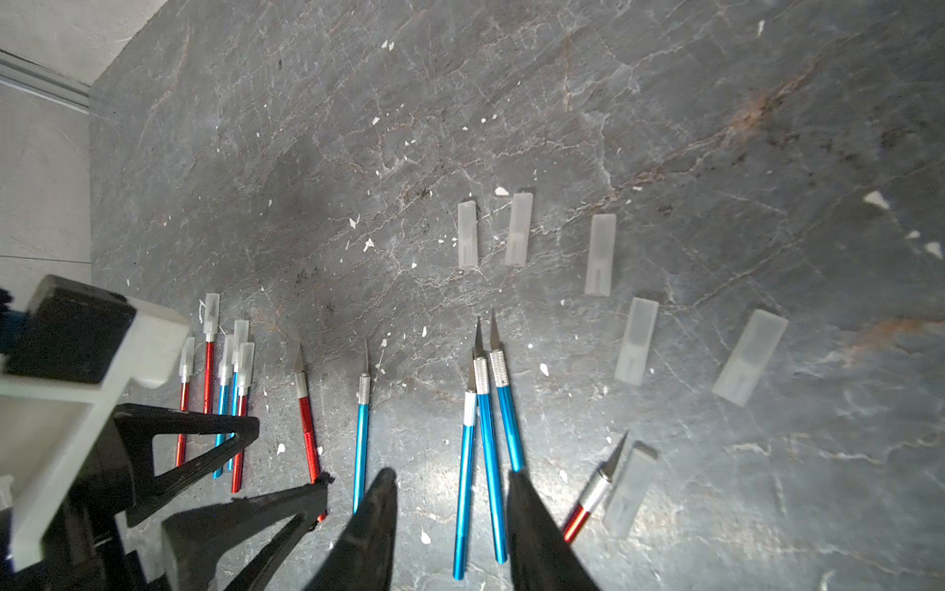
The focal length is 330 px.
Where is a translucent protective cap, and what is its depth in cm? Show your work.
Pixel: (605, 220)
Opposite edges: (596, 294), (605, 214)
Apparent span = sqrt((605 - 596)^2 + (294 - 214)^2) = 81 px
Real span: about 4.1 cm
Depth = focal length * real span / apparent span = 330 * 4.1 / 81 = 16.7 cm
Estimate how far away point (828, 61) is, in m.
0.142
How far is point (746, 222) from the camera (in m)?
0.154
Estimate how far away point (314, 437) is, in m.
0.285
